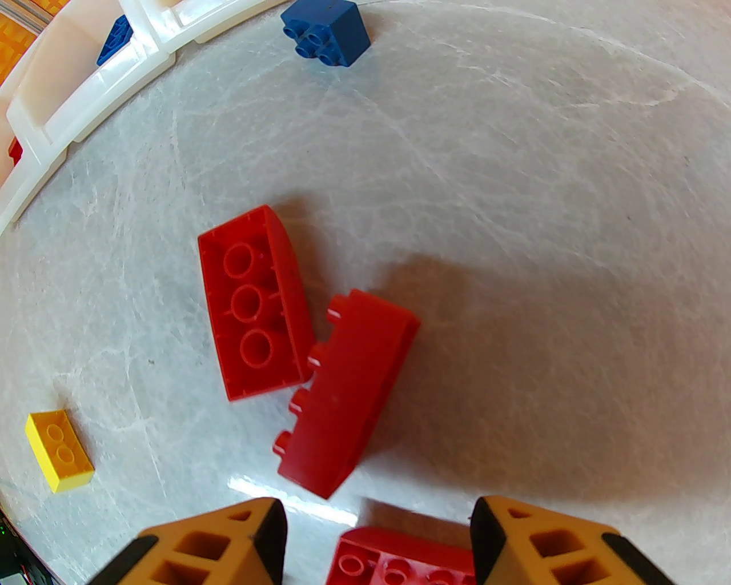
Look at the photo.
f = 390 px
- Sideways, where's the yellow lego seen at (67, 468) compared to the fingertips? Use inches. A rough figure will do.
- About 7 inches to the left, I think.
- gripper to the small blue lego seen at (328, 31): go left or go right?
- Left, I think.
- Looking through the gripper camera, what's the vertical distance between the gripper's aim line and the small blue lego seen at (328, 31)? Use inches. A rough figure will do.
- Roughly 5 inches up.
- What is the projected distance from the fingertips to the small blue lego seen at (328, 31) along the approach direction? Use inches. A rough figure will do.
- Approximately 4 inches.
